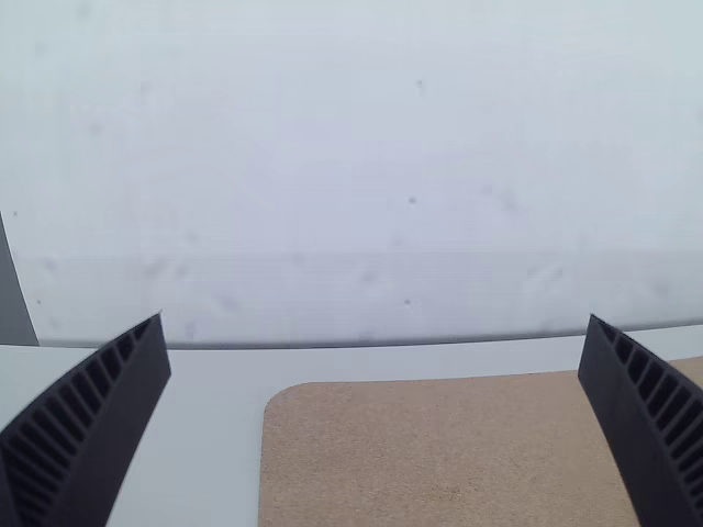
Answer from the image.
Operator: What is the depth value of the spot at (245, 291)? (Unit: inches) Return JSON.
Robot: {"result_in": 31.1}
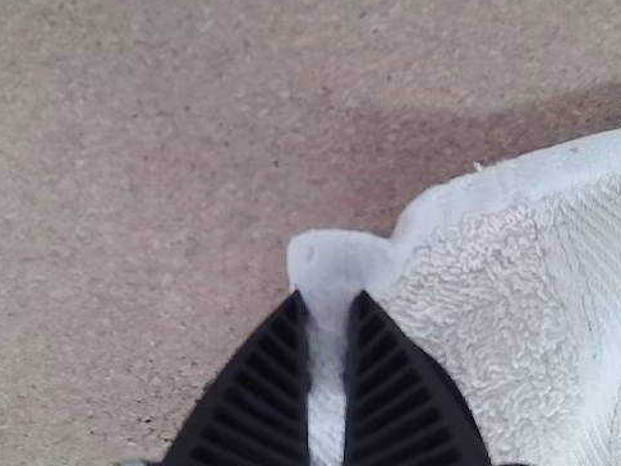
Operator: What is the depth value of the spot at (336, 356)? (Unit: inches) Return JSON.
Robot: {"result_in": 5.1}
